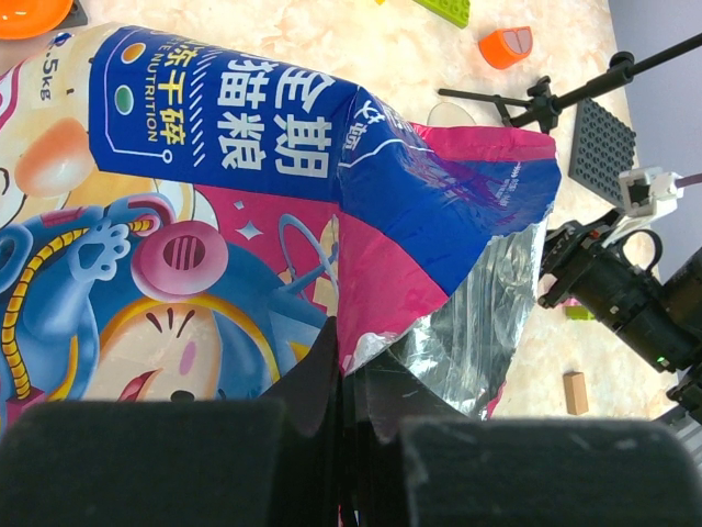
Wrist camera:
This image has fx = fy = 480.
1. Which is closer to the camera if you compare point <692, 57> and point <384, 76>? Answer in a sentence.
Point <384, 76> is the nearer one.
2. Give me the depth of point <407, 287>. Tell me briefly.
About 10.1 cm.
3. Work out which of point <406, 255> and point <611, 107> is closer to the camera. Tell me briefly.
point <406, 255>
4. Now find how far point <692, 57> is from point <407, 287>. Tell me briefly.
About 85.4 cm.
